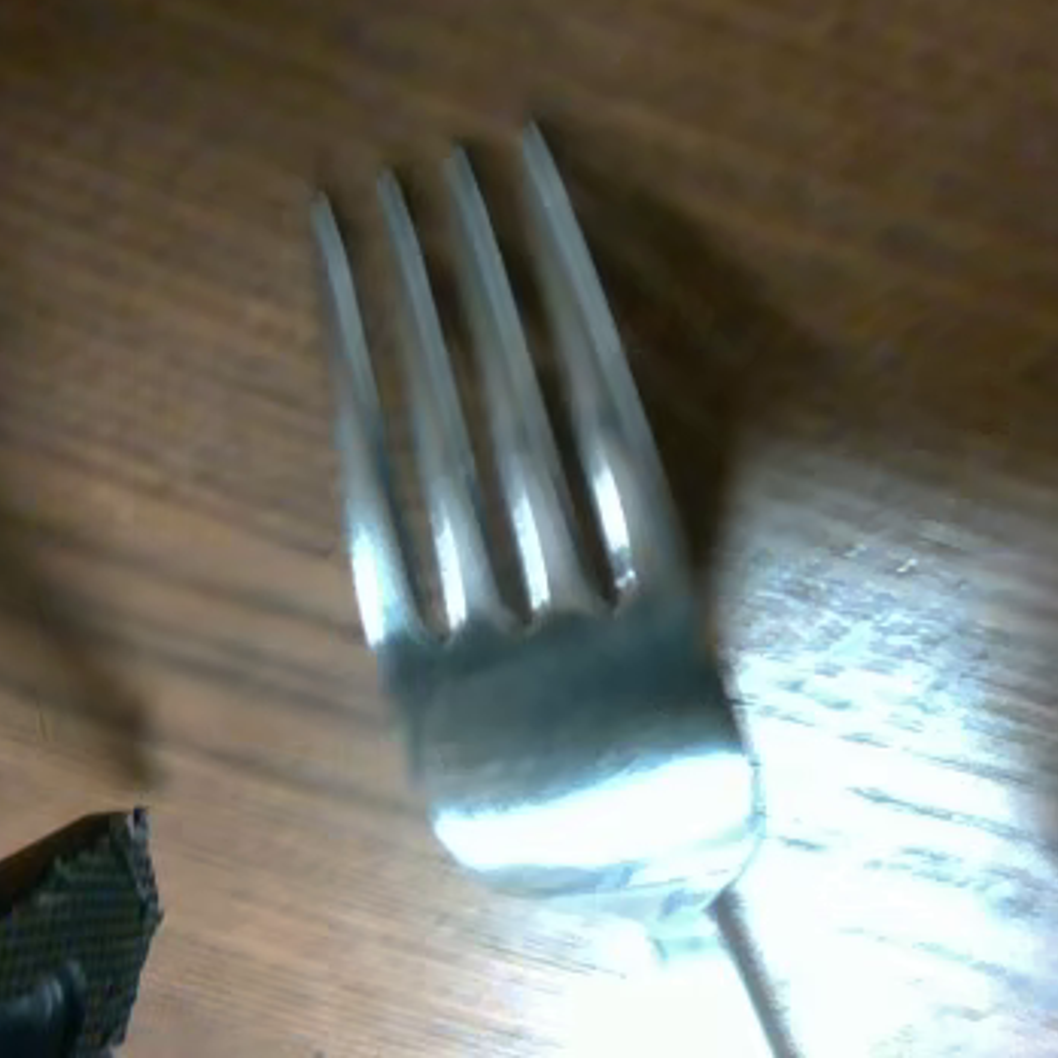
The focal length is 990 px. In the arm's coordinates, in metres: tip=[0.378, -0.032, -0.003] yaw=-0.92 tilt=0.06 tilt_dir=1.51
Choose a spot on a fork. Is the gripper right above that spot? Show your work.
Fork: at (570, 725)
Spot straight below the gripper: (613, 821)
Error right in the picture ≈ -0.003 m
Error up in the picture ≈ 0.017 m
Picture right, in the arm's axes = (cos(yaw), sin(yaw)) = (cos(-0.92), sin(-0.92)) = (0.606, -0.796)
Picture up, in the arm's axes = (-sin(yaw), cos(yaw)) = (0.796, 0.606)
Move = error right × picture right + error up × picture up = -0.003 × (0.606, -0.796) + 0.017 × (0.796, 0.606) = (0.012, 0.013) m
Target = tip + move = (0.378, -0.032) + (0.012, 0.013) = (0.390, -0.019) m
Distance to move = √(0.012² + 0.013²) = 0.018 m
Lined up (within 0.02 m)? 0.018 < 0.02, so yes
